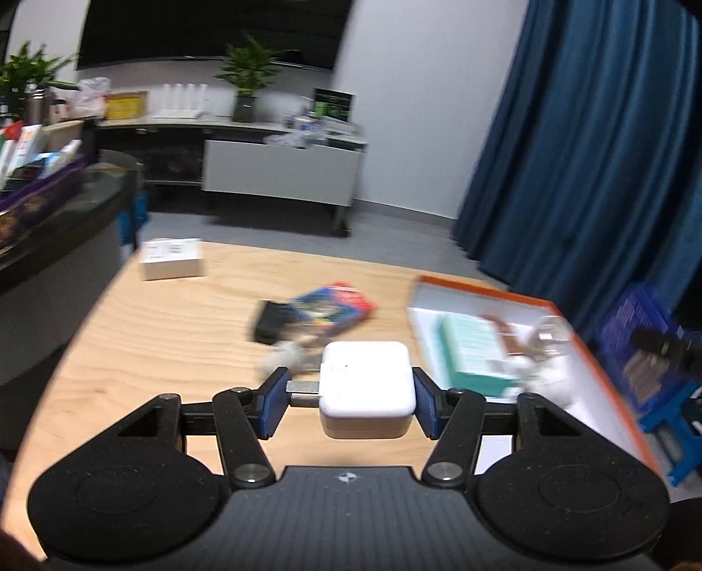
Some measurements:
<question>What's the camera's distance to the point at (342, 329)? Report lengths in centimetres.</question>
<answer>34 centimetres.</answer>
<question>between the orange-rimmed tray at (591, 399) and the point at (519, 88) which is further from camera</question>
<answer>The point at (519, 88).</answer>
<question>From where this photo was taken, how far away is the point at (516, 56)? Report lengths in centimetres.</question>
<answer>116 centimetres.</answer>
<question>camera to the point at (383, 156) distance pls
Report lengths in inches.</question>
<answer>63 inches.</answer>
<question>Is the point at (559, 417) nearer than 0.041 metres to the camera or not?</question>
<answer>No.</answer>
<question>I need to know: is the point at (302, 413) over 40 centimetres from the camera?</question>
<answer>No.</answer>
